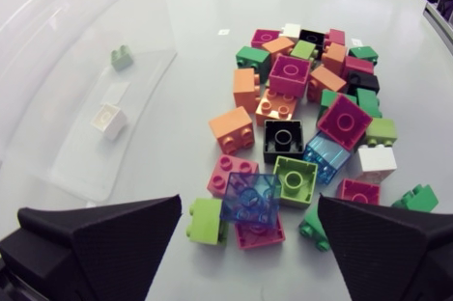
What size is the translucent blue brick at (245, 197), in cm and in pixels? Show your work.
True size ≈ 3.5 cm
Edge pixels: (224, 195), (278, 201)
Size in the image = √((278 − 224)² + (201 − 195)²) = 54 px
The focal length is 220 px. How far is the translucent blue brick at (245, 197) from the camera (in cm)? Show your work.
Depth = focal length × true size ÷ size in the image = 220 × 3.5 ÷ 54 = 14.3 cm
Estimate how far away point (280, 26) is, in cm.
29.0
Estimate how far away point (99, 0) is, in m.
0.12
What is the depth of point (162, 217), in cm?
8.2
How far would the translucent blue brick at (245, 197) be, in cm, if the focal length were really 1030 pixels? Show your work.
Depth = focal length × true size ÷ size in the image = 1030 × 3.5 ÷ 54 = 66.8 cm
